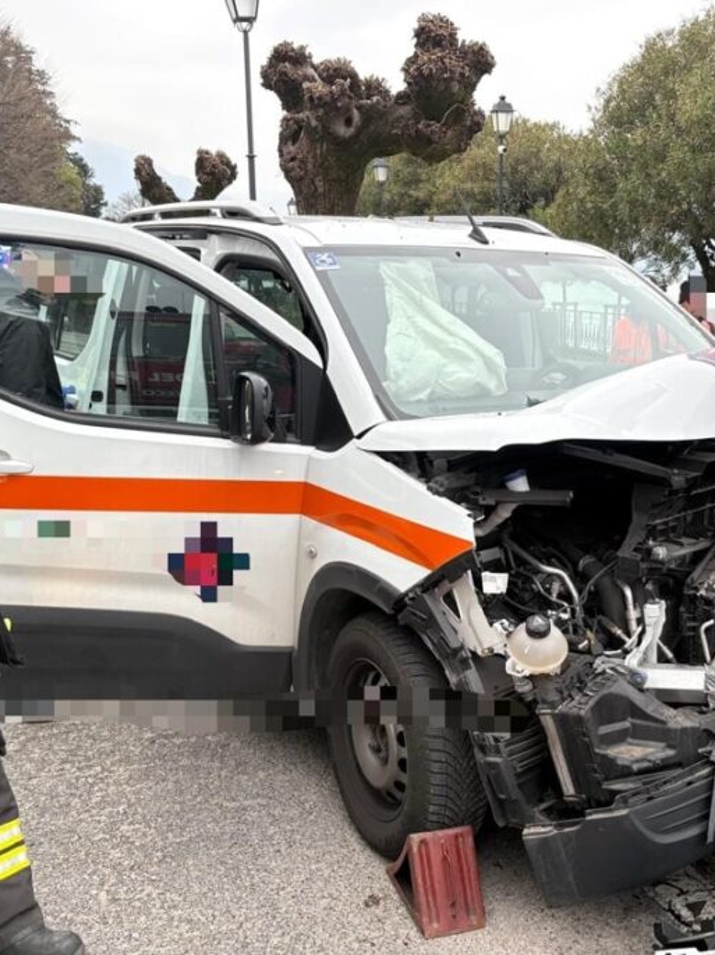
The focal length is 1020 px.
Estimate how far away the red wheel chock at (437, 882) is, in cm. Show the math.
Edges: (427, 832), (444, 937)
Real size ≈ 31.0 cm
Apparent size = √((444 - 427)² + (937 - 832)²) = 106 px
Distance = focal length × real size / apparent size = 1020 × 31.0 / 106 = 298.3 cm
